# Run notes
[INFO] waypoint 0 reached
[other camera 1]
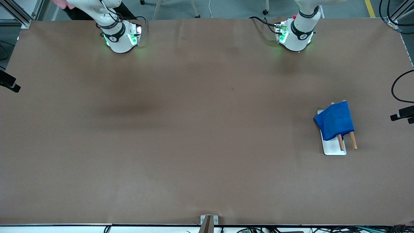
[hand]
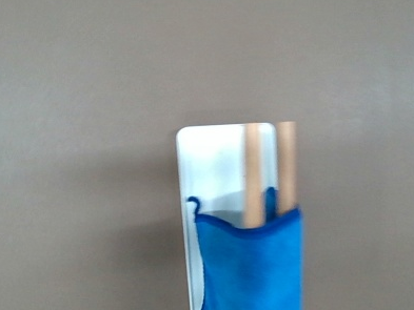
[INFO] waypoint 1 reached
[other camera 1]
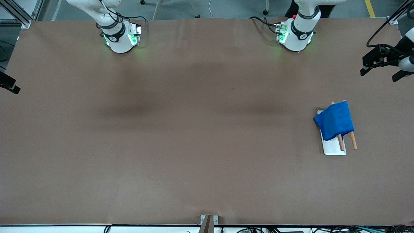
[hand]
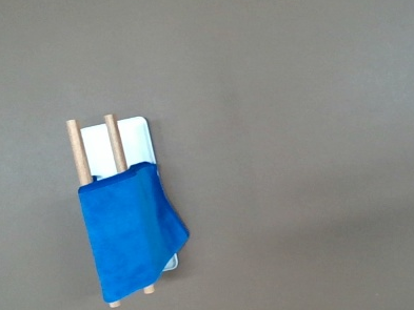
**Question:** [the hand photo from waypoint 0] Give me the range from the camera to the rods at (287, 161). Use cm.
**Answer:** 35.9

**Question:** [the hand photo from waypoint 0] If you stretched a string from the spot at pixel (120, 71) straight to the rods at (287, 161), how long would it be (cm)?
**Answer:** 19.2

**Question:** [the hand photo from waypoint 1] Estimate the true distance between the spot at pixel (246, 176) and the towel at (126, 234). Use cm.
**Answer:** 21.2

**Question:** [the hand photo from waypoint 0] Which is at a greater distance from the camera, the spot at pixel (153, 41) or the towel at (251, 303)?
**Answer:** spot at pixel (153, 41)

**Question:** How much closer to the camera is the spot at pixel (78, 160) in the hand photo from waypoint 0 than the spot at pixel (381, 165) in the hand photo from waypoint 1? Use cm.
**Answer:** 21.5

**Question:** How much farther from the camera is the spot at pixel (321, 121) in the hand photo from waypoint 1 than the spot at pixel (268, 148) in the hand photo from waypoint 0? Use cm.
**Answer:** 18.1

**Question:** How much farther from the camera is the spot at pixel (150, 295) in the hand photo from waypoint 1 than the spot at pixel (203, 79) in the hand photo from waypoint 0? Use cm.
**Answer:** 19.2

